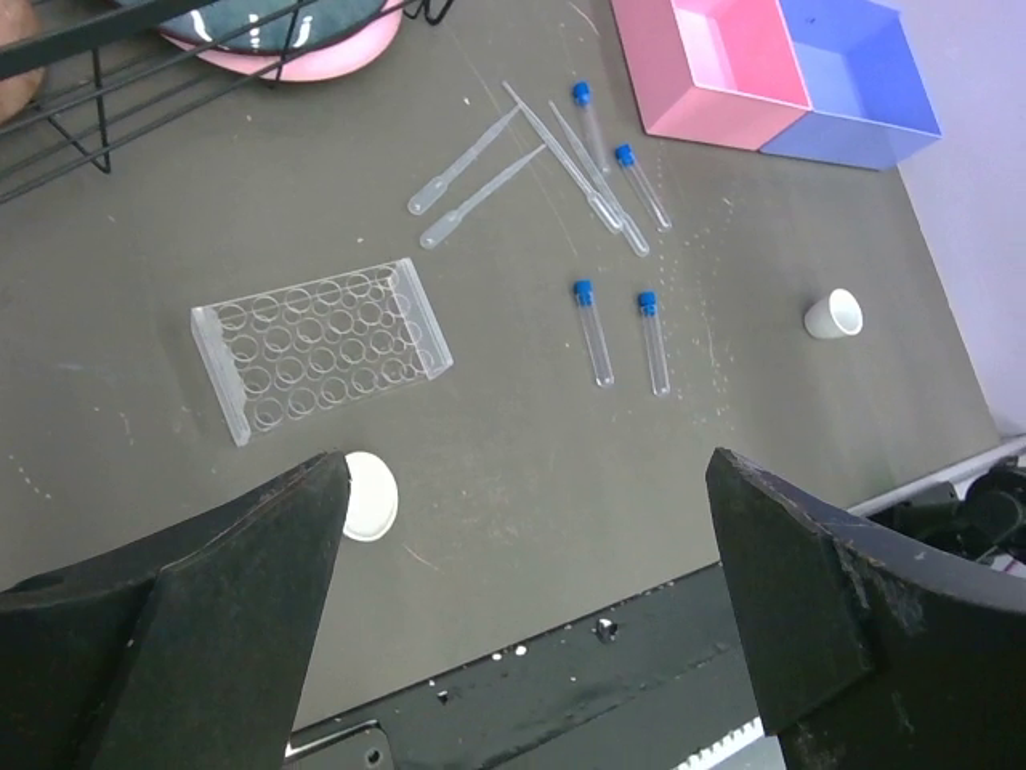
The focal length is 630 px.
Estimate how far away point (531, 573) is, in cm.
42.2
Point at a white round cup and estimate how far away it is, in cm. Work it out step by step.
Pixel: (836, 316)
Edges: (805, 319), (859, 310)
Apparent span = √((859 − 805)² + (319 − 310)²) = 55 px
Real span ≈ 5.2 cm
Depth = focal length × real span ÷ apparent span = 630 × 5.2 ÷ 55 = 59.6 cm
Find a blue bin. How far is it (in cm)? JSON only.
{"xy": [868, 89], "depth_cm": 75.9}
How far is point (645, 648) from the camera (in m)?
0.44
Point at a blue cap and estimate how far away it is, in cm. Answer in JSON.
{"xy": [582, 92], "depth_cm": 54.7}
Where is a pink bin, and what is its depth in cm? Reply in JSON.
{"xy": [710, 63], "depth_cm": 64.8}
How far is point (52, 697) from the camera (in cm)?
6.0
